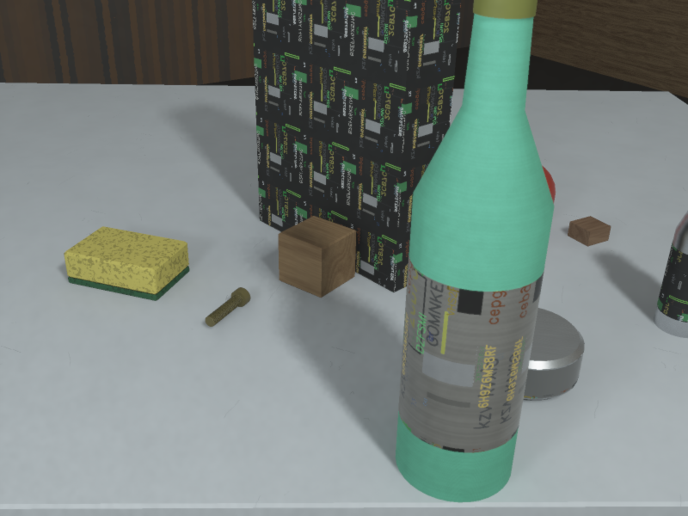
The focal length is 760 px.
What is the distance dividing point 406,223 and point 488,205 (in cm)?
28.7

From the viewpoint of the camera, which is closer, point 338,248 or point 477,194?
point 477,194

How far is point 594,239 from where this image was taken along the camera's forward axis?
78.5 cm

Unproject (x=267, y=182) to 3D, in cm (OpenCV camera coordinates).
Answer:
(-8.0, -7.8, 79.0)

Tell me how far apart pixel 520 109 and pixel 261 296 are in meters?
0.359

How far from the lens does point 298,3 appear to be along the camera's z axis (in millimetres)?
669

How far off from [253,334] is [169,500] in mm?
186

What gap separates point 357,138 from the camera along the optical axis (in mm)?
665

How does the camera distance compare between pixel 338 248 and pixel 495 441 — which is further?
pixel 338 248

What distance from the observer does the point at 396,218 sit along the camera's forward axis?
0.658m

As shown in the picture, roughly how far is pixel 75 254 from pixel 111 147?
1.227ft

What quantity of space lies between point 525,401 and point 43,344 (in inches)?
14.86

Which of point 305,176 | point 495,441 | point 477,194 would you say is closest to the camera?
point 477,194

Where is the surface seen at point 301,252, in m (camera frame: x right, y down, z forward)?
(-0.038, -0.005, 0.674)

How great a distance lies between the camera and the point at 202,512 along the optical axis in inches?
18.31

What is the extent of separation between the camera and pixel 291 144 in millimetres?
738

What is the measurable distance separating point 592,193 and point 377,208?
0.360 metres

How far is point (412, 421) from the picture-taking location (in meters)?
0.461

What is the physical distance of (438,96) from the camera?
2.084 feet

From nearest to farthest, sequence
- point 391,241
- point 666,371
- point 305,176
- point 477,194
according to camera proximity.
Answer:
point 477,194 < point 666,371 < point 391,241 < point 305,176

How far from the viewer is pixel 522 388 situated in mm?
449

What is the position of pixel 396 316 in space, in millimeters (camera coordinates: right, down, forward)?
(45, 50, 658)
